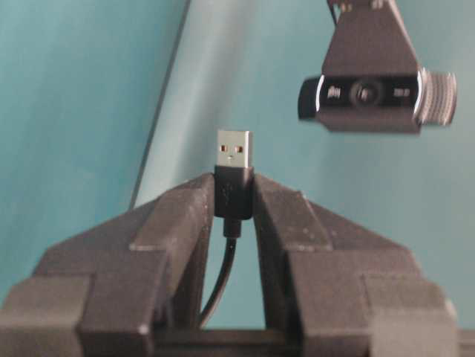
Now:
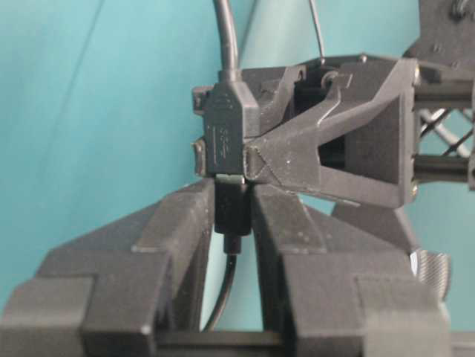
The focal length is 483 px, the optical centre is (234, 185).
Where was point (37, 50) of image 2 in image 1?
out of view
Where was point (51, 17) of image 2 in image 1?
out of view
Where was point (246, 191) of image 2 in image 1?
moved
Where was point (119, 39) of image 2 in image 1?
out of view
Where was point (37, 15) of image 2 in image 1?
out of view
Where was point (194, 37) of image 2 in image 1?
out of view
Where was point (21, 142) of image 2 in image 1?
out of view
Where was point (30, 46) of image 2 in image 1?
out of view
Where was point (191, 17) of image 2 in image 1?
out of view
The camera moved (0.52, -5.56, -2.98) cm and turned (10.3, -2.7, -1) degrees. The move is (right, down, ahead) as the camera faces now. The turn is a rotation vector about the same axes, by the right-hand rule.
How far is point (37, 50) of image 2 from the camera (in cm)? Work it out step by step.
Match in image 1: out of view, so can't triangulate
Depth by eye ≈ 25.8 cm
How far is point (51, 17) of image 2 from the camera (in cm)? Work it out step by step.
Match in image 1: out of view, so can't triangulate
Depth by eye ≈ 25.7 cm
